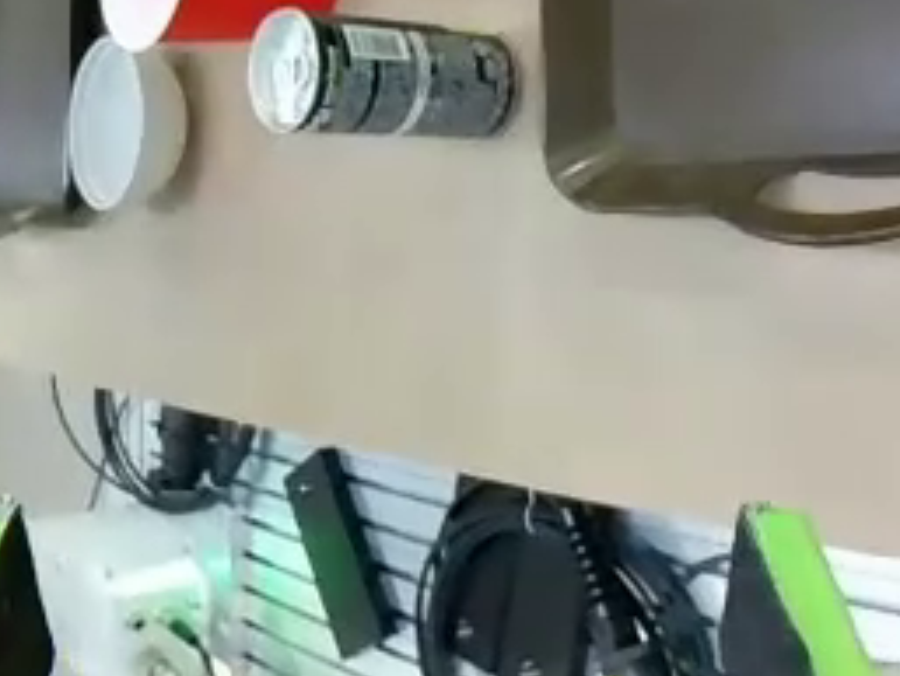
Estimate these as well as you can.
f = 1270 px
Operator: How big is the can @ <330, 75> along its longest side?
1) 2 inches 2) 1 inch 3) 3 inches 4) 5 inches
Robot: 4
Operator: How much is the width of the can @ <330, 75>?
1) 1 inch 2) 4 inches 3) 2 inches 4) 7 inches
Robot: 3
Operator: I want to know how far the can @ <330, 75> is from the camera.
1) 20 inches 2) 11 inches
Robot: 1
